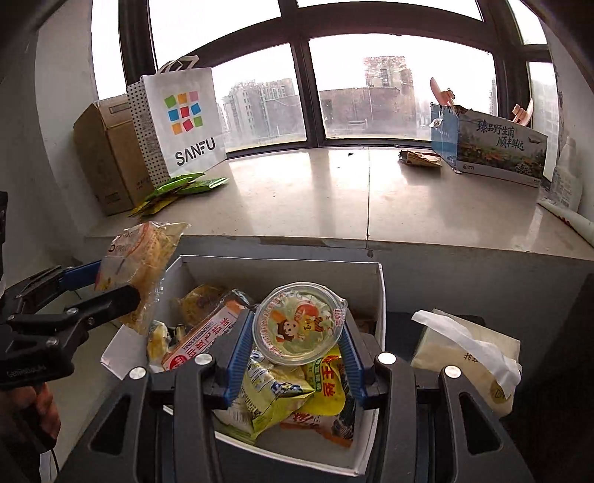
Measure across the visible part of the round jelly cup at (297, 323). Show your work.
True size: about 4.5 cm
Opposite edges: (288, 366), (307, 282)
Size in pixels = sqrt((307 - 288)^2 + (366 - 282)^2) = 86 px
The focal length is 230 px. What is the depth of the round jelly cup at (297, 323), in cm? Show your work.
Depth = focal length * true size / size in pixels = 230 * 4.5 / 86 = 12.0 cm
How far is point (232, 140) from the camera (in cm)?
81.8
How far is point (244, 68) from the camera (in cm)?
61.3
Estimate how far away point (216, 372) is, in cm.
7.4
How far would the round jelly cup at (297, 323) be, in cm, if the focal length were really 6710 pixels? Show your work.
Depth = focal length * true size / size in pixels = 6710 * 4.5 / 86 = 351.1 cm
